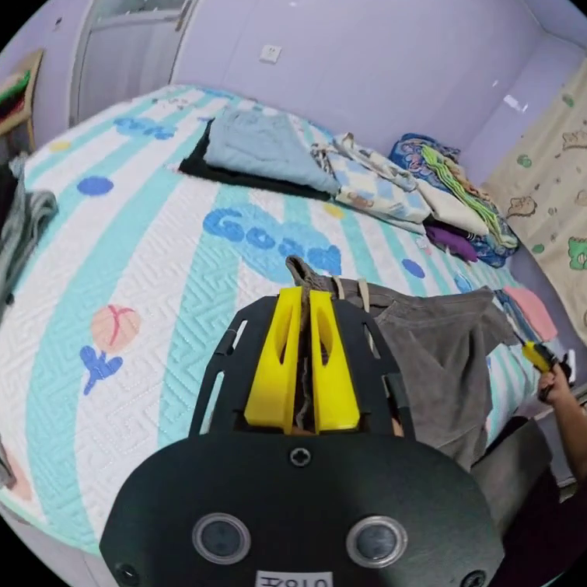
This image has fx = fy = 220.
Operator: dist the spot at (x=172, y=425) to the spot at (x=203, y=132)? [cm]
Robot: 82.2 cm.
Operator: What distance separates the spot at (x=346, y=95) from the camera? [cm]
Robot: 117.1 cm.
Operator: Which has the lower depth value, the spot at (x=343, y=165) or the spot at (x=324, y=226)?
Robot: The spot at (x=324, y=226).
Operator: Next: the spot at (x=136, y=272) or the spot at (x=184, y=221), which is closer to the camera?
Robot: The spot at (x=136, y=272).
